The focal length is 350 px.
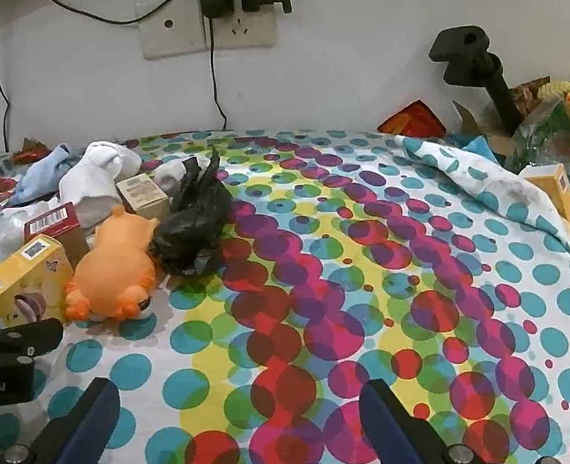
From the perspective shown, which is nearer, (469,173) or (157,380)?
(157,380)

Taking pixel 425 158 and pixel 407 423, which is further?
pixel 425 158

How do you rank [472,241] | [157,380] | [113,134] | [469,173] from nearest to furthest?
[157,380]
[472,241]
[469,173]
[113,134]

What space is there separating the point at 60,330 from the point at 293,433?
14.2 cm

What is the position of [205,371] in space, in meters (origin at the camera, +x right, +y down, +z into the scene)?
(-0.041, 0.072, 0.170)

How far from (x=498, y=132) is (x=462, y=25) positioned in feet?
0.48

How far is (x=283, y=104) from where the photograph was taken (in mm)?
443

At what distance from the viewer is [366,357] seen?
17.7cm

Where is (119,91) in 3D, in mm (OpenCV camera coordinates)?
(-220, -203, 423)

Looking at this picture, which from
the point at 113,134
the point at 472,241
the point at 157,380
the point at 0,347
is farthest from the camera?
the point at 113,134

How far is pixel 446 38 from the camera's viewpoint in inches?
13.54

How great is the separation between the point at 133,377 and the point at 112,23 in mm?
429

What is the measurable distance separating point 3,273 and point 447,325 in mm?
272

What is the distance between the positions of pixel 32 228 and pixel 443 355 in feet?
0.94

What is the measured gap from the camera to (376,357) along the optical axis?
0.18 m

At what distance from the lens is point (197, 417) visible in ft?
0.48

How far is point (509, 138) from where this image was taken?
1.250ft

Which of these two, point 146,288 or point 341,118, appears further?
point 341,118

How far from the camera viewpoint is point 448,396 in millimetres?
154

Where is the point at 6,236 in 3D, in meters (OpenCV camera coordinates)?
(-0.227, -0.005, 0.223)

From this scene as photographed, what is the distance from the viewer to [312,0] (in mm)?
360

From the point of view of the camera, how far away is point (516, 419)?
0.14m

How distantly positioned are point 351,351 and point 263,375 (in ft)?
0.16
